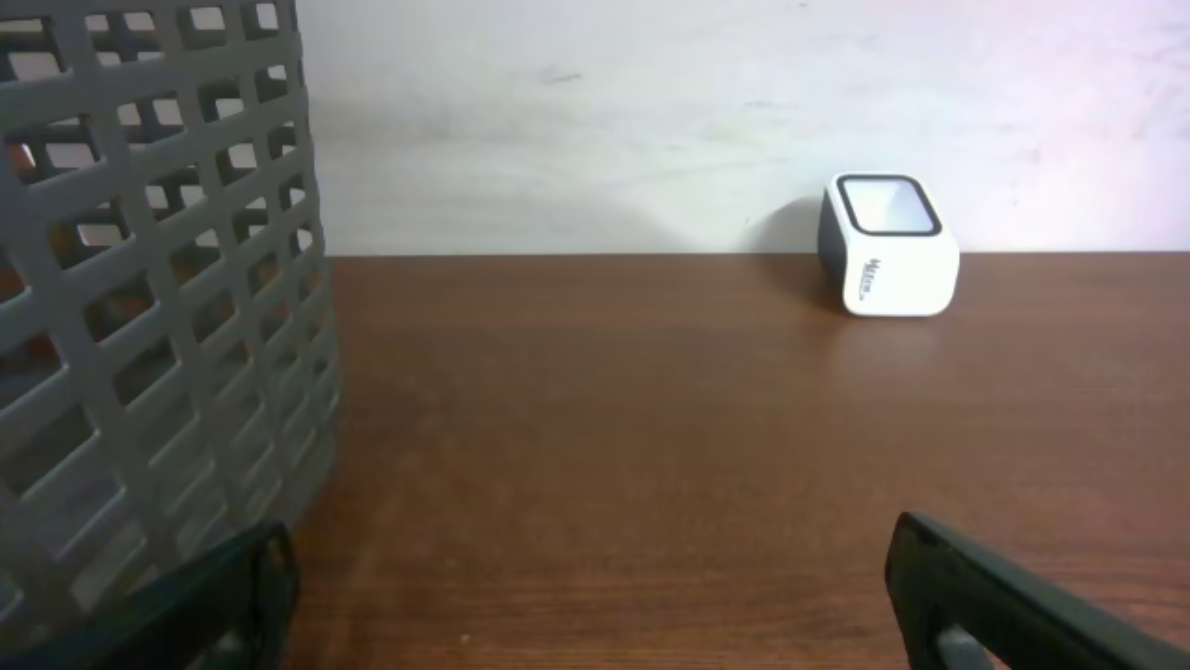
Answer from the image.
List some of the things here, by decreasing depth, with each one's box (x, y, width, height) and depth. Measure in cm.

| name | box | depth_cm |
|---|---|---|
| white cube device | [818, 173, 141, 143] | 48.6 |
| gray plastic basket | [0, 0, 340, 651] | 19.7 |

